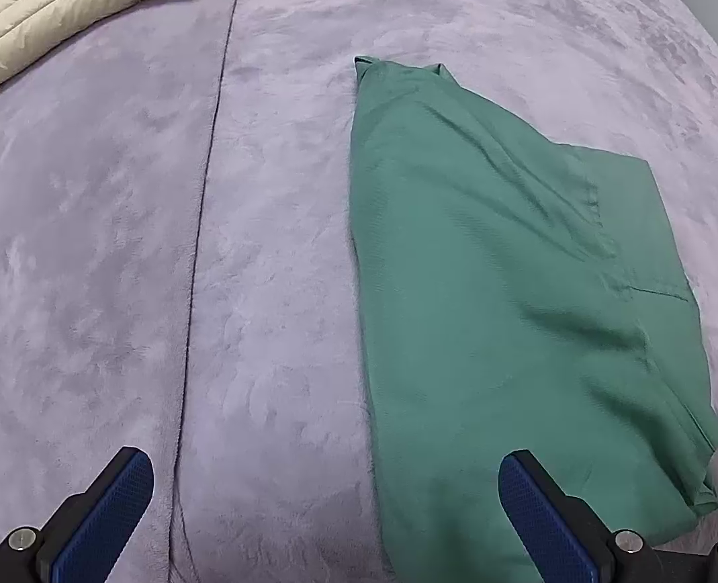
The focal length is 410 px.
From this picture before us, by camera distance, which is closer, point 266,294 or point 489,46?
point 266,294

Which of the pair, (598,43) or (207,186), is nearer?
(207,186)

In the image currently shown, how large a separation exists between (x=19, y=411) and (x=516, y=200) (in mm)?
360

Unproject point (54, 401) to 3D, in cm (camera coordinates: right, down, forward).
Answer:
(-19.2, 6.6, 20.4)

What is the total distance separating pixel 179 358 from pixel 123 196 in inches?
4.87

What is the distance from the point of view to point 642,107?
335 mm

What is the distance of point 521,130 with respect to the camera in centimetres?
27.7

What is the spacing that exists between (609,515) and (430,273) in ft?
0.623

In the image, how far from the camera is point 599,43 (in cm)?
35.7

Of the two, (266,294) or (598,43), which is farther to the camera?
(598,43)

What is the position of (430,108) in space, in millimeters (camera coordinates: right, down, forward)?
(53, -132, 277)

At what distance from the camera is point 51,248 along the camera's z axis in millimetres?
234

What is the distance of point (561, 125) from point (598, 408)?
0.241 metres

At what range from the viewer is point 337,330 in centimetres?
23.6

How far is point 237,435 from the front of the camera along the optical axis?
21.2 cm

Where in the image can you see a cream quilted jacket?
[44,8]

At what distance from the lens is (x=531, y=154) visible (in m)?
0.272

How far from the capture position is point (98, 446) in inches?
7.87
